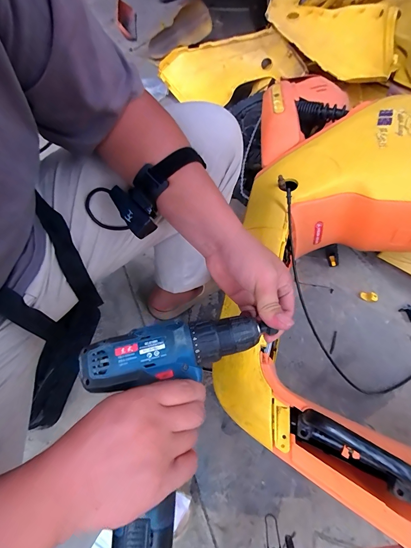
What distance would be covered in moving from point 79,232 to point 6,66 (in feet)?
0.764

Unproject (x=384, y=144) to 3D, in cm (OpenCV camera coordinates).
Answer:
(38.2, -27.7, 61.9)

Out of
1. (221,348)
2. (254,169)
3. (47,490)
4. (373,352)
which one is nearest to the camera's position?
(47,490)

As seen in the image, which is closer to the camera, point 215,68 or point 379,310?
point 379,310

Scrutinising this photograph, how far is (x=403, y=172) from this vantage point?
584 millimetres

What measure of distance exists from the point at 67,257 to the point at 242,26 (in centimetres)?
157.7

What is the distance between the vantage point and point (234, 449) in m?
0.637

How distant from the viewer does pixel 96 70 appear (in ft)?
0.911

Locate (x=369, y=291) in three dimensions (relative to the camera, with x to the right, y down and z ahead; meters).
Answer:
(0.451, 0.048, 0.796)

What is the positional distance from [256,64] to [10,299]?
1.170m

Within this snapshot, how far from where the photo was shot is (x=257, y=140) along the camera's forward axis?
2.864 ft

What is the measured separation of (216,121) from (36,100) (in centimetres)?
23.6

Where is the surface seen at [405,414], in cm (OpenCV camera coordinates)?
(45.7, 32.0, 66.1)

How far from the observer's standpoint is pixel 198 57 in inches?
45.50

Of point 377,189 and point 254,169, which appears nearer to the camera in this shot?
point 377,189

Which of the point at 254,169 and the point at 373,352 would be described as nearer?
the point at 373,352

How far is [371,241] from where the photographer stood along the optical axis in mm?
685

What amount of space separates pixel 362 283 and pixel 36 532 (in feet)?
2.757

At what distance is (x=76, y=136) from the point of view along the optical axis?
323mm

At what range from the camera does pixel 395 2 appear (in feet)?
3.252

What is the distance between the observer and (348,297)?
792mm

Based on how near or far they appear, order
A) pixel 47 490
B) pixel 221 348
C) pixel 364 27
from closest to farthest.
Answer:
pixel 47 490
pixel 221 348
pixel 364 27

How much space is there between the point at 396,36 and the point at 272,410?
126.5 cm
